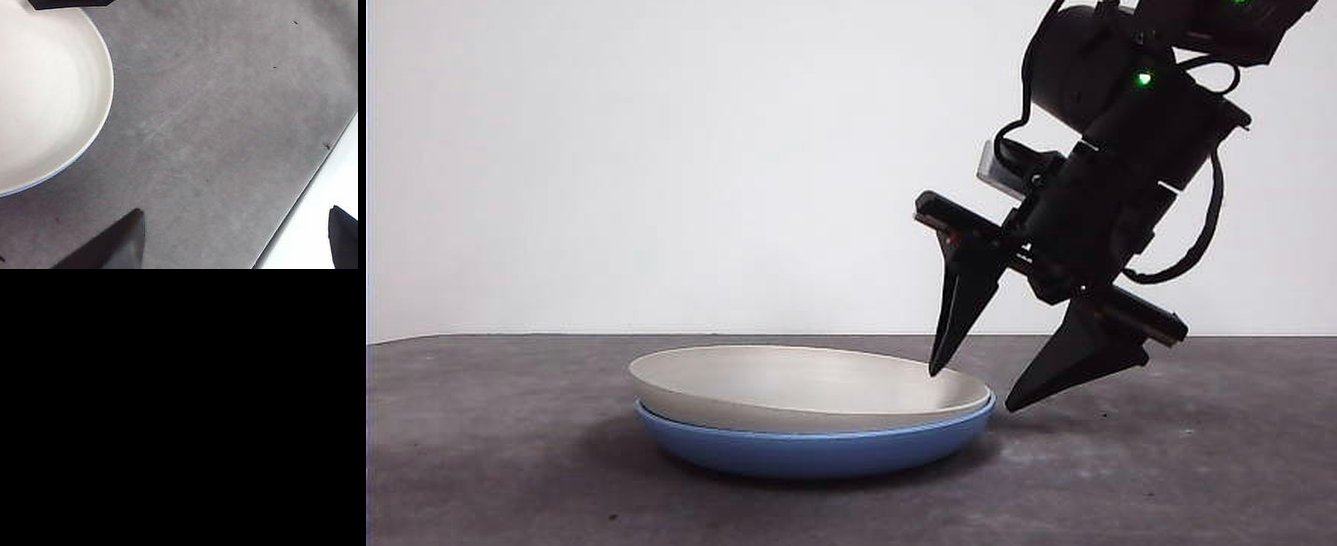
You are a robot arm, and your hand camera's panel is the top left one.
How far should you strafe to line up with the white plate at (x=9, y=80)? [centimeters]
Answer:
left: 18.2 centimeters
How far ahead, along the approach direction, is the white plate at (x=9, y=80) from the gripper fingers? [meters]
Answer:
0.220 meters
